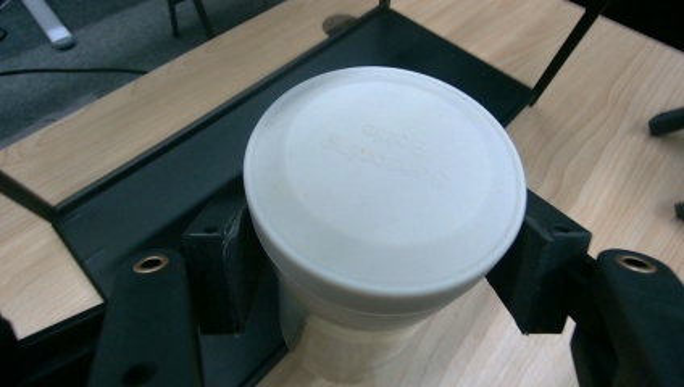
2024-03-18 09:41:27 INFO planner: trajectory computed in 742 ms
Prompt: Compute the depth difference, point column 71, row 250 minus point column 220, row 347.
Response: 3.9 cm

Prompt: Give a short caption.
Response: Gripper around a white-lidded container

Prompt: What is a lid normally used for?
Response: A lid is used to close a container and protect its contents.

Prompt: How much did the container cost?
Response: Can't tell from the photo.

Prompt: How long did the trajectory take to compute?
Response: The trajectory took 742 ms to compute.

Prompt: From where this photo was taken, how far away is point column 613, row 165?
Response: 33.5 cm

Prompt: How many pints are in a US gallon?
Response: There are 8 US pints in a US gallon.

Prompt: checking depth order, point column 52, row 299 or the white-lidded jar near column 386, row 189 nearer the camera?
Response: The white-lidded jar near column 386, row 189

